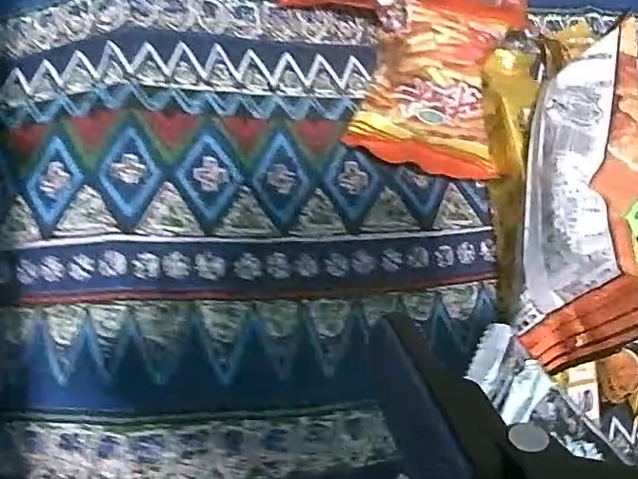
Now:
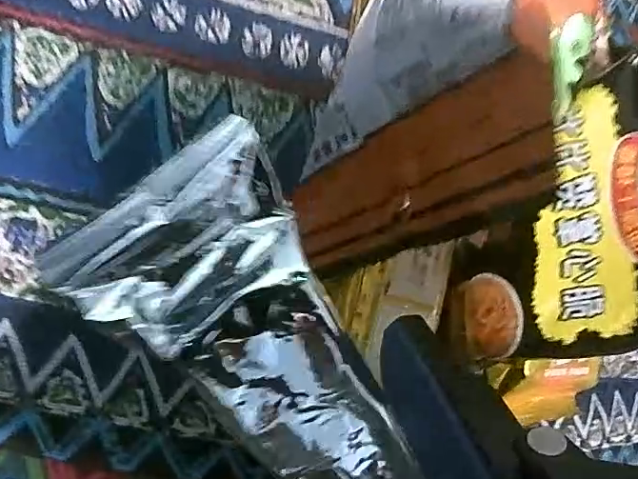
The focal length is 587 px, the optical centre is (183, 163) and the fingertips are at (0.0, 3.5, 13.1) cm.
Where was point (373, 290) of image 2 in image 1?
[561, 383]
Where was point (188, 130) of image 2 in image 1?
[425, 329]
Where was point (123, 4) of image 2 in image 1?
[363, 264]
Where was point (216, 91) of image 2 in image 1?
[433, 298]
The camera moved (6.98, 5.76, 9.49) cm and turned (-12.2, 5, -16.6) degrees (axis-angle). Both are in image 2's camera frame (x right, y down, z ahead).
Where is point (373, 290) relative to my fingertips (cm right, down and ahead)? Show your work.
Same point in image 1: (561, 383)
Lens distortion: too large to triangulate
Depth by eye: about 13.9 cm
Right of the camera: about 4.8 cm
Down from the camera: about 3.2 cm
Offset = (right, down, depth) - fingertips = (4.8, 3.2, 13.9) - (0.0, 3.5, 13.1) = (4.8, -0.3, 0.8) cm
Would the fingertips close on that exact spot? maybe
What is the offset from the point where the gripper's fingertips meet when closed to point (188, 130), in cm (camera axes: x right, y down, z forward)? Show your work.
Same point in image 1: (425, 329)
Lens distortion: too large to triangulate
Depth by eye: about 17.3 cm
Right of the camera = (x - centre x) * depth / focal length = (188 - 183) * 17.3 / 587 = 0.1 cm
Down from the camera = (y - centre y) * depth / focal length = (130 - 163) * 17.3 / 587 = -1.0 cm
Offset = (right, down, depth) - fingertips = (0.1, -1.0, 17.3) - (0.0, 3.5, 13.1) = (0.1, -4.5, 4.2) cm
Would the fingertips close on that exact spot? no
